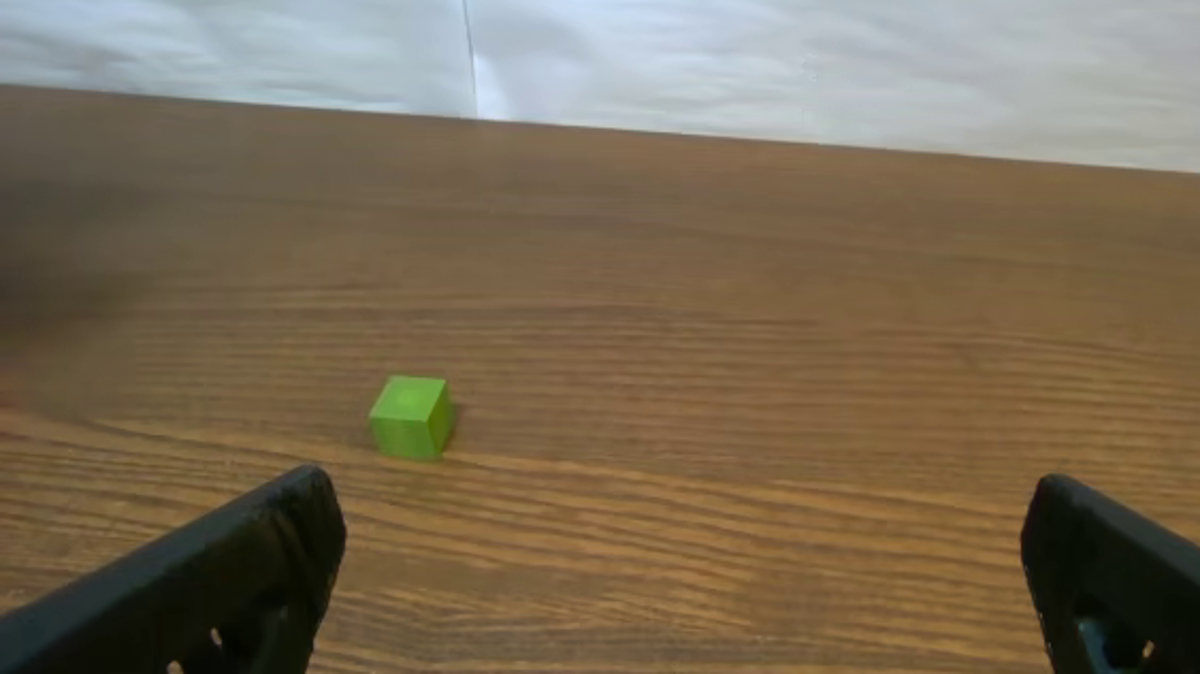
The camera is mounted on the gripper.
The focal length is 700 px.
Let me know the depth of the green cube. I need it in inches. No need to be exact. Tell me briefly.
The green cube lies at roughly 12 inches from the camera.
how wide is the green cube, more than 3.3 inches? Answer yes or no.
No.
